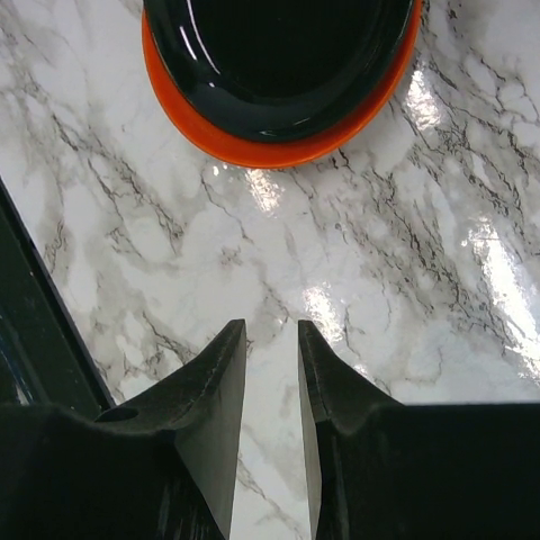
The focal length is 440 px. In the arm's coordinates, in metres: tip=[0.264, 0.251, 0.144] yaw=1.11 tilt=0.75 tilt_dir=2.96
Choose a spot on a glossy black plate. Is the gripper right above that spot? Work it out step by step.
Glossy black plate: at (271, 70)
Going straight down, the gripper lands at: (332, 271)
Gap right in the image ≈ -0.026 m
Gap up in the image ≈ 0.110 m
Image right, in the arm's axes = (cos(yaw), sin(yaw)) = (cos(1.11), sin(1.11)) = (0.445, 0.896)
Image up, in the arm's axes = (-sin(yaw), cos(yaw)) = (-0.896, 0.445)
Move = gap right · image right + gap up · image up = -0.026 · (0.445, 0.896) + 0.110 · (-0.896, 0.445) = (-0.110, 0.026) m
Goal = tip + move = (0.264, 0.251) + (-0.110, 0.026) = (0.154, 0.277) m
Length of the move = √((-0.110)² + 0.026²) = 0.113 m
Lined up (within 0.02 m)? 0.113 ≥ 0.02, so no
